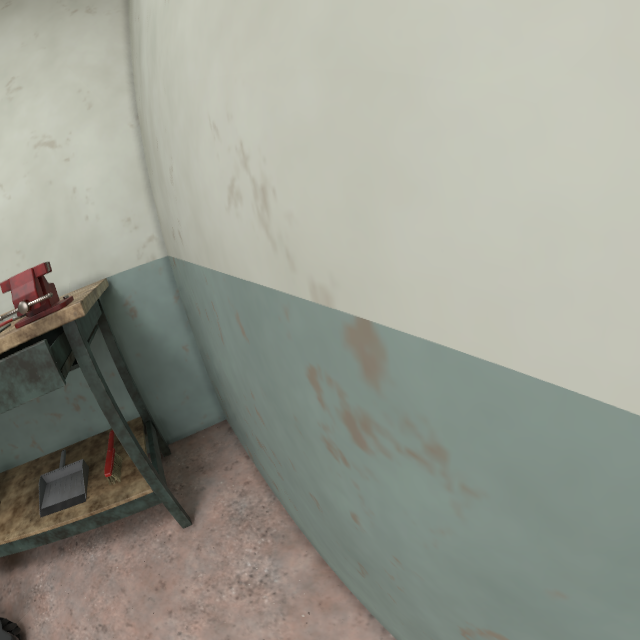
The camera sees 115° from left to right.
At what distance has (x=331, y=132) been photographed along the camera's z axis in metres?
0.148

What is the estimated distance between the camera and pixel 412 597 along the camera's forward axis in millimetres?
293

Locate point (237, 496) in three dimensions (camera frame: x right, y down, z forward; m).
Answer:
(-0.327, 0.699, 1.107)

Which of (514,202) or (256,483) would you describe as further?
(256,483)

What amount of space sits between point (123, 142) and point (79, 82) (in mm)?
414

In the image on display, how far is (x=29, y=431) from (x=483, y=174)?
1.861 meters

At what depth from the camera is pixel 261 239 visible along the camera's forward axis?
11.06 inches

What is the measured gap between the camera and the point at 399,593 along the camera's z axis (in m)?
0.329

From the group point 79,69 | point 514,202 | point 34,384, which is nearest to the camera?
point 514,202

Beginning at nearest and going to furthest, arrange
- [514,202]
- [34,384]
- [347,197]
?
[514,202] < [347,197] < [34,384]

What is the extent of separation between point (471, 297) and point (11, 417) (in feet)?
6.043

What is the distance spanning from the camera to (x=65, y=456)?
984 mm

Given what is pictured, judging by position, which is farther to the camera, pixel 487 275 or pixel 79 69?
pixel 79 69

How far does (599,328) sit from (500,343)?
0.042m

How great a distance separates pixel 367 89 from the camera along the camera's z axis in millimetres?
116

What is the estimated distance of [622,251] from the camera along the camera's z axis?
6.0 centimetres

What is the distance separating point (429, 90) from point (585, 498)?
0.174 m

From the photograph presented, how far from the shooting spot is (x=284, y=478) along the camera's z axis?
69.7cm

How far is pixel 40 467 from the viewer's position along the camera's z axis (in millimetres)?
972

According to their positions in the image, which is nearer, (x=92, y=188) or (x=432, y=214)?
(x=432, y=214)

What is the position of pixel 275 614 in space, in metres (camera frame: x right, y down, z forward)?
(-0.127, 0.841, 0.634)

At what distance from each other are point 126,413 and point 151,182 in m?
1.078

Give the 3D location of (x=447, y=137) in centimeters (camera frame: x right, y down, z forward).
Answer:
(4.6, -6.6, 9.7)
